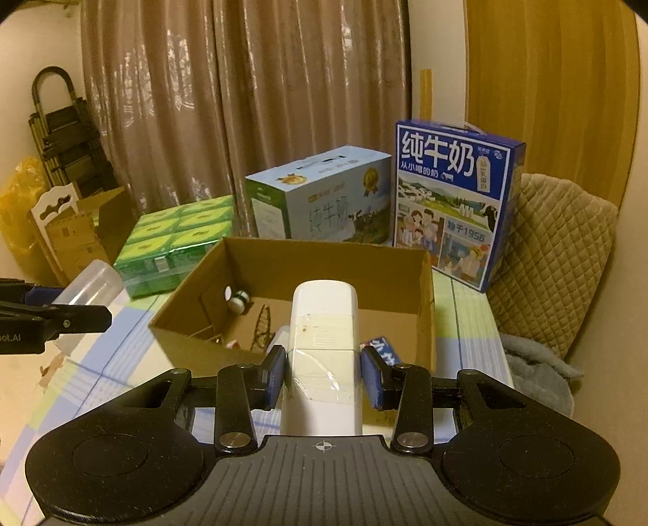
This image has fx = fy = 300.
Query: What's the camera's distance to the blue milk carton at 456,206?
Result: 48 cm or so.
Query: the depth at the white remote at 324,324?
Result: The white remote at 324,324 sits about 15 cm away.
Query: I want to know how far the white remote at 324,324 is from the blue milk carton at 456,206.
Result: About 42 cm apart.
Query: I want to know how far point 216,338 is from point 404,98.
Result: My estimate is 122 cm.
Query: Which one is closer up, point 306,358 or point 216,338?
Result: Pretty sure it's point 306,358.
